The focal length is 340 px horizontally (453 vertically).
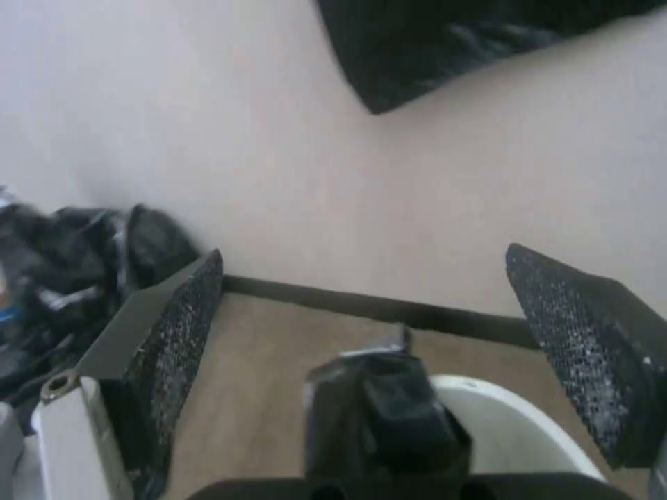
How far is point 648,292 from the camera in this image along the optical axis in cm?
45.7

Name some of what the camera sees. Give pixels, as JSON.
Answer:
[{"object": "trash bag", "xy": [388, 418]}]

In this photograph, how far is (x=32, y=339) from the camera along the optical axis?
57.0cm

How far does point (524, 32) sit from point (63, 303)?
75.0cm

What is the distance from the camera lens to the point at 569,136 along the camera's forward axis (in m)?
0.371

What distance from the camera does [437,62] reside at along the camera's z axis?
1.202ft

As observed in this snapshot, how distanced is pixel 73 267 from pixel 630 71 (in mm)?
838

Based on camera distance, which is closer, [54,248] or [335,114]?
[335,114]

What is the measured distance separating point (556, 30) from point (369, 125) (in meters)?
0.215

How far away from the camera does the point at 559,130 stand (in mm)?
373

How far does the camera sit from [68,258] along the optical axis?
62.7 cm

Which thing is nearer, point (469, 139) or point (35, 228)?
point (469, 139)

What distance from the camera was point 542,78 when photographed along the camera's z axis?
1.149 ft

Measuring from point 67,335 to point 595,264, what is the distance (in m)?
0.852

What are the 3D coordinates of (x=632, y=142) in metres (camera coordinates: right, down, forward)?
(0.313, -0.085, 0.350)

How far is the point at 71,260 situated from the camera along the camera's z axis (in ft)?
2.062

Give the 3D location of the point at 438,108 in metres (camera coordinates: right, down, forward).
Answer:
(0.126, -0.129, 0.408)
